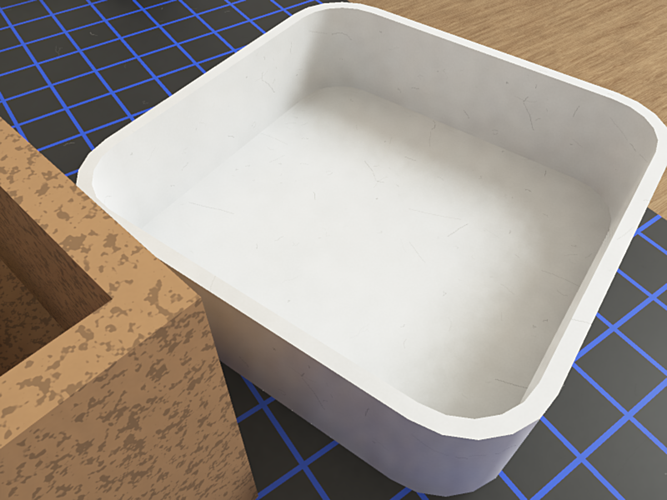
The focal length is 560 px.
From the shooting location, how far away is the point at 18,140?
127mm

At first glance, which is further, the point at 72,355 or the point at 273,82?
the point at 273,82

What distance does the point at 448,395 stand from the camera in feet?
0.706

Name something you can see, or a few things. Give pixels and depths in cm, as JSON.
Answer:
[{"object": "bin", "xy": [390, 228], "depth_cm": 26.9}]

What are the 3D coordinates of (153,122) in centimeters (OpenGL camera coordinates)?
(-7.7, 5.5, -24.2)

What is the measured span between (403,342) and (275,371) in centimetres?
5.9

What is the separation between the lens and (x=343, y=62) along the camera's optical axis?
32.9 cm

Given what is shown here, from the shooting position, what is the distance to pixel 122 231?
0.111m

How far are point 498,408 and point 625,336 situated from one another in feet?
0.229

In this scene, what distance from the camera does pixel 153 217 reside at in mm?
271

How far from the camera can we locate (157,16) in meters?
0.397

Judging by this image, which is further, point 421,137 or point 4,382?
point 421,137

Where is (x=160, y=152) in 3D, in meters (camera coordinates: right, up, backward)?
(-0.078, 0.044, -0.254)

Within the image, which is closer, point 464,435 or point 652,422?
point 464,435

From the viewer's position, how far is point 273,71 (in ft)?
0.973

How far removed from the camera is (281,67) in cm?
30.1

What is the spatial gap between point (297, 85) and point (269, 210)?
89 mm

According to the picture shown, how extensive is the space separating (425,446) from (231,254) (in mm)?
131
